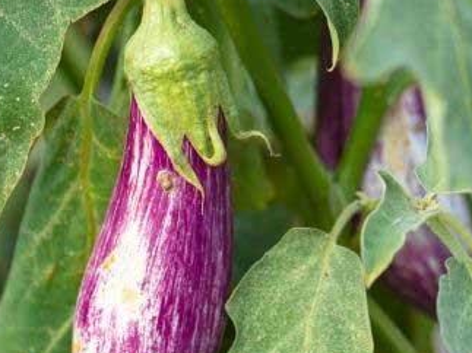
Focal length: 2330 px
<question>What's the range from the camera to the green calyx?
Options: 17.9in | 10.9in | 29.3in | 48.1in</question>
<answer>29.3in</answer>
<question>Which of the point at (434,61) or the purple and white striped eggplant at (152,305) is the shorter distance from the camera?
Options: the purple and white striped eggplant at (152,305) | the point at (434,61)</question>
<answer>the point at (434,61)</answer>
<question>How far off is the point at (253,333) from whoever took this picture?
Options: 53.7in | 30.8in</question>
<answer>30.8in</answer>
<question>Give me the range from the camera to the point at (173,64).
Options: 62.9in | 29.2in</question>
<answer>29.2in</answer>
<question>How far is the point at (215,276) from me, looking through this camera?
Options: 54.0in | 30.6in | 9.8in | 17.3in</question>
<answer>30.6in</answer>
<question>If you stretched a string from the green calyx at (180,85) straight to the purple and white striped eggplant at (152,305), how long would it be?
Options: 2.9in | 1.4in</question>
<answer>2.9in</answer>
